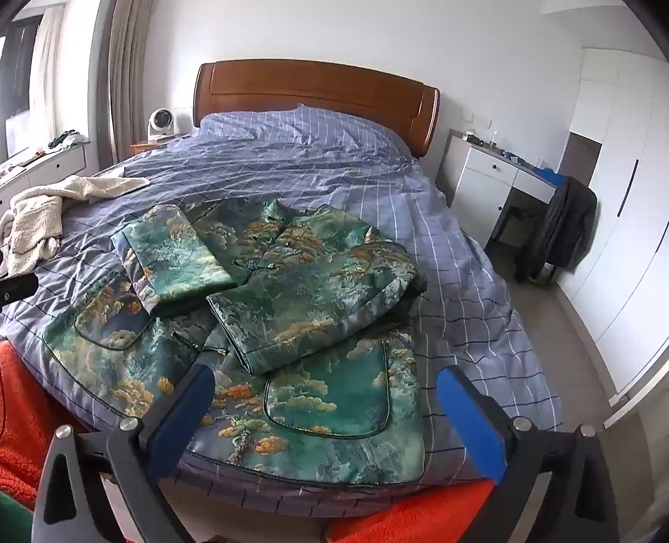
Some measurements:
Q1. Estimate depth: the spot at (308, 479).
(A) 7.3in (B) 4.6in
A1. (A)

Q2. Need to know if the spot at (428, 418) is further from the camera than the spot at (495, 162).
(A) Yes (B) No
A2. (B)

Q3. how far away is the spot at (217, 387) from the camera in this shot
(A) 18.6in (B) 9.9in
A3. (B)

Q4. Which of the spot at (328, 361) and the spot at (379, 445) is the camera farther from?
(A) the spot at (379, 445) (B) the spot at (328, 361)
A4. (B)

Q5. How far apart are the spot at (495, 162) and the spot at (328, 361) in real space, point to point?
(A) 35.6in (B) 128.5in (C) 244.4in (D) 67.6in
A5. (D)

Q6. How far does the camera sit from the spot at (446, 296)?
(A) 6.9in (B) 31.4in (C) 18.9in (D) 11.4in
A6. (C)

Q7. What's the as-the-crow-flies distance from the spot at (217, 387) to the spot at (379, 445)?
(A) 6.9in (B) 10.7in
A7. (A)

